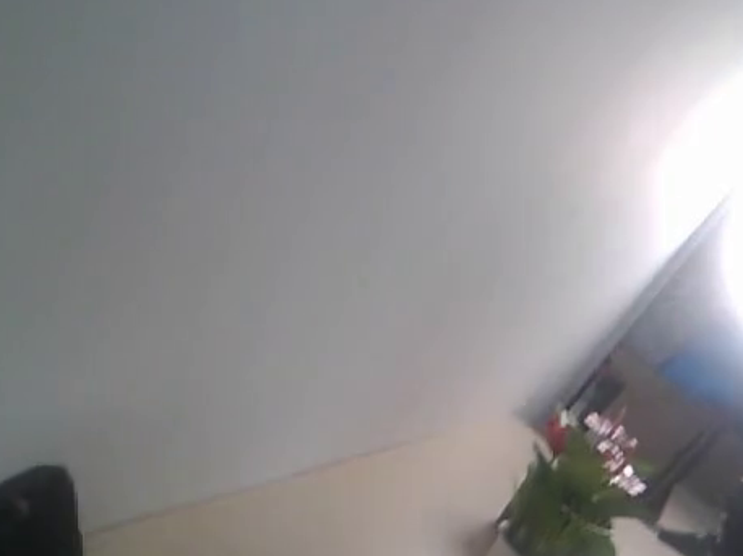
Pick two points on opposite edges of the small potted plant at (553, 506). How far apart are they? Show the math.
Real size ≈ 14.9 cm
Endpoints: (518, 489), (610, 533)
Size in the image = √((610 - 518)² + (533 - 489)²) = 102 px
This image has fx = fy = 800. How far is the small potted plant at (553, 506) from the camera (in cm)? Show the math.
Depth = focal length · real size / size in the image = 800 · 14.9 / 102 = 116.9 cm
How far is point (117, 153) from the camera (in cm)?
50.8
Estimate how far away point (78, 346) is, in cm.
60.2
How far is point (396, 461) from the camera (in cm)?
134.1
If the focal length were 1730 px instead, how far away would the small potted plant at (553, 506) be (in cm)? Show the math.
Depth = focal length · real size / size in the image = 1730 · 14.9 / 102 = 252.7 cm
